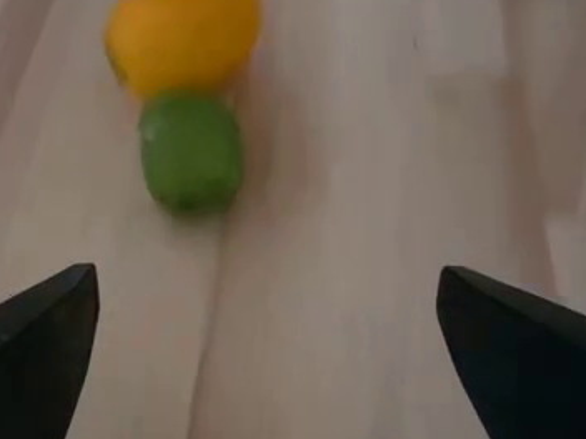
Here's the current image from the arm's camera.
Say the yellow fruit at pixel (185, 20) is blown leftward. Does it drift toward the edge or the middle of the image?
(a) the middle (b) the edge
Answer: b
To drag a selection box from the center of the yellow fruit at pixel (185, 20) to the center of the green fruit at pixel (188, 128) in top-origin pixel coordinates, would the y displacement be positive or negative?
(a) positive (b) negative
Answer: a
